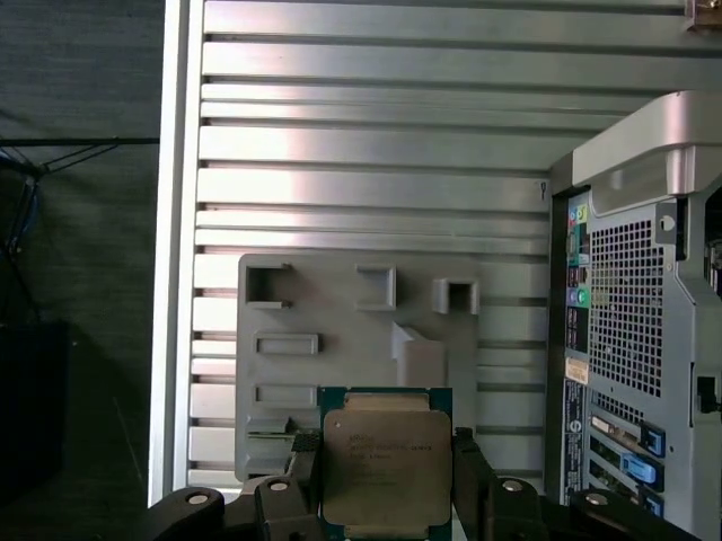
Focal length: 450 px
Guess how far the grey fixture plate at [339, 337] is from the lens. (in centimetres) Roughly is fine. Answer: Approximately 41 centimeters.
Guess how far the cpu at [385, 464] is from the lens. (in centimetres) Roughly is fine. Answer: Approximately 15 centimeters.
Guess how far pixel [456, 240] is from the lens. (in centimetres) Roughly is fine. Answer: Approximately 41 centimeters.
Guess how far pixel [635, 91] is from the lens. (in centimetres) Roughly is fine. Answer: Approximately 42 centimeters.
